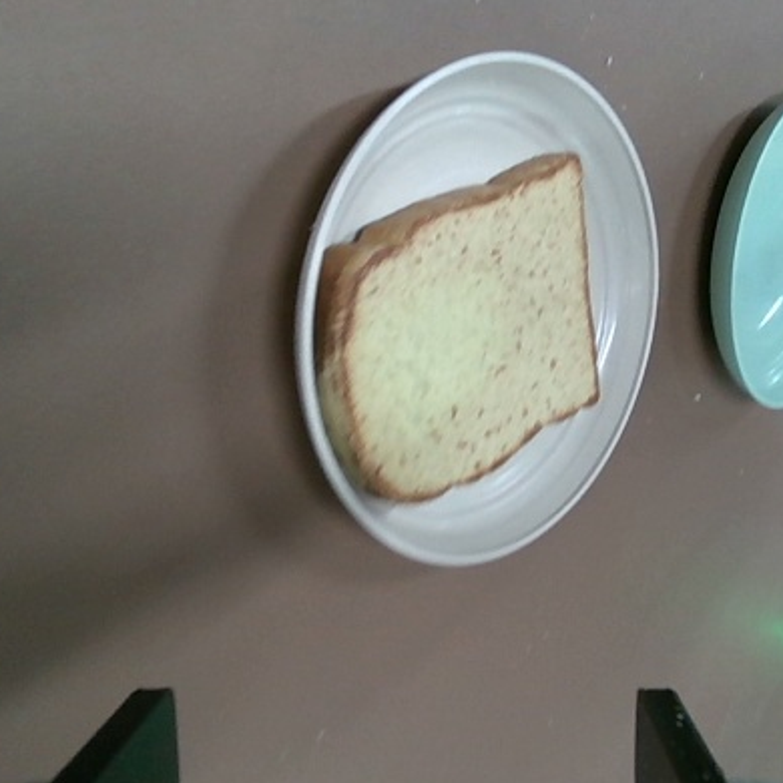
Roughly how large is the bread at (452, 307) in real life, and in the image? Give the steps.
Physical size ≈ 11.3 cm
Endpoints: (444, 195), (466, 481)
Size in the image = √((466 - 444)² + (481 - 195)²) = 287 px
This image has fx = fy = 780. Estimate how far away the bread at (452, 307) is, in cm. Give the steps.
Depth = focal length · physical size / size in the image = 780 · 11.3 / 287 = 30.7 cm
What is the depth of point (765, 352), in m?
0.521
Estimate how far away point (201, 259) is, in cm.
24.3
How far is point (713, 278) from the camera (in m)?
0.458
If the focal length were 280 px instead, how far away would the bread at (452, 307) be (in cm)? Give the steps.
Depth = focal length · physical size / size in the image = 280 · 11.3 / 287 = 11.0 cm
